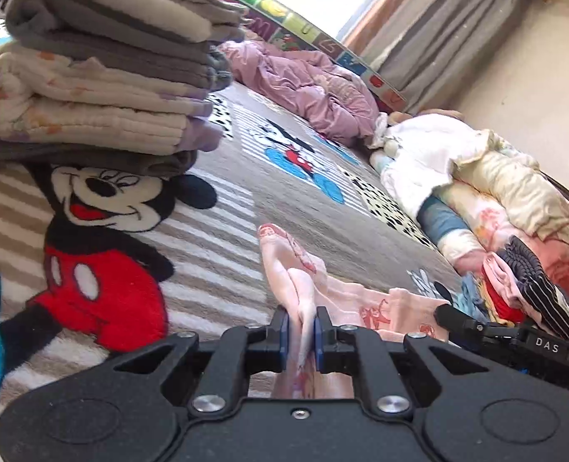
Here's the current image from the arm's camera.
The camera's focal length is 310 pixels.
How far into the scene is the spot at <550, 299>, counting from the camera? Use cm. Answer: Its depth is about 34.2 cm.
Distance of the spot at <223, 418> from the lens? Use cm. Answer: 5.4 cm from the camera.
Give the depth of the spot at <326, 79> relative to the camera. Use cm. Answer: I'd say 127.2 cm.
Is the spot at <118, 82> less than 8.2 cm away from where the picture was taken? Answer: no
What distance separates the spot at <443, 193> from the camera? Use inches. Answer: It's roughly 34.2 in from the lens.
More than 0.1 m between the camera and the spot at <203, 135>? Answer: yes
